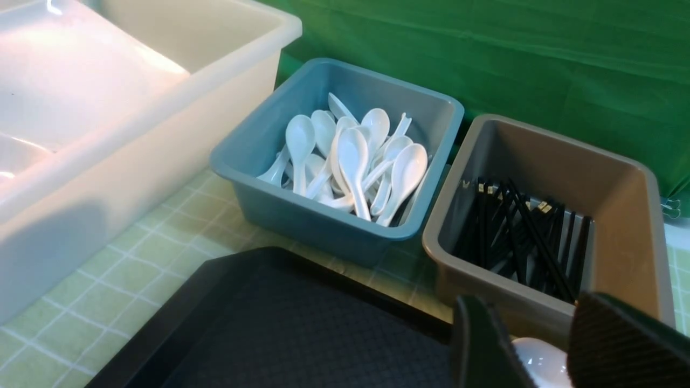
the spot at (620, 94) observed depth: 561 mm
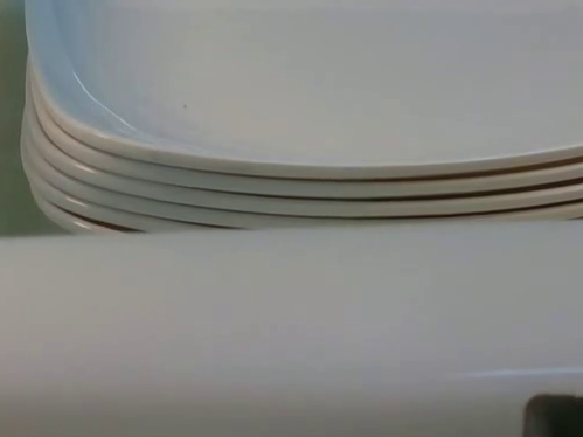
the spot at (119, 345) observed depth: 115 mm
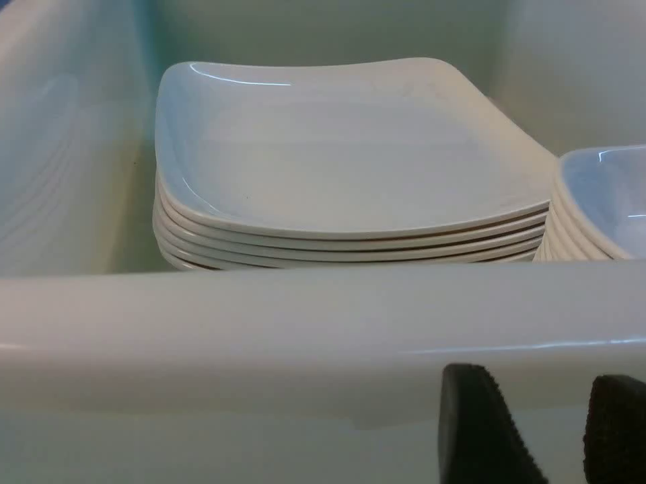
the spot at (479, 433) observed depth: 91 mm
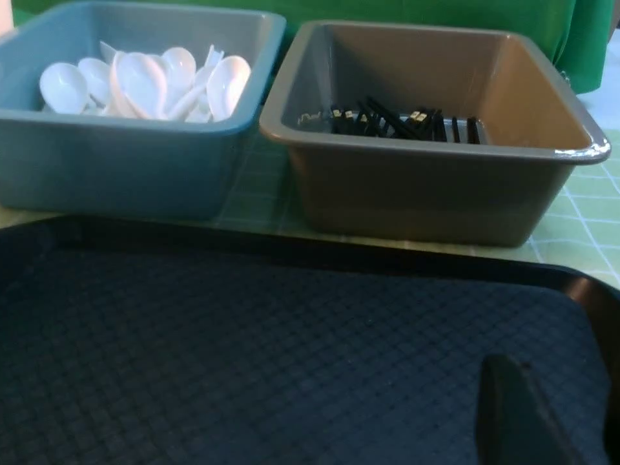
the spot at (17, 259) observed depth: 375 mm
